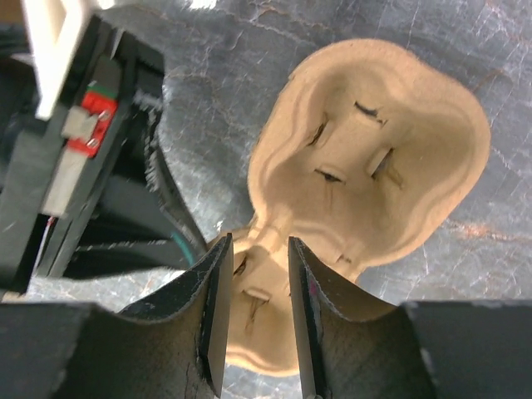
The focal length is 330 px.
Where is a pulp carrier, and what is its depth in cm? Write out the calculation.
Pixel: (378, 133)
Opposite edges: (256, 143), (388, 262)
Size in the image = sqrt((388 - 256)^2 + (262 - 143)^2) = 178 px
Actual size: about 9.8 cm
Distance from the camera = focal length * actual size / size in the image = 330 * 9.8 / 178 = 18.2 cm
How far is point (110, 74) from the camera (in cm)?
9.8
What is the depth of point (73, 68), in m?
0.090
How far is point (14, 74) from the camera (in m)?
0.104
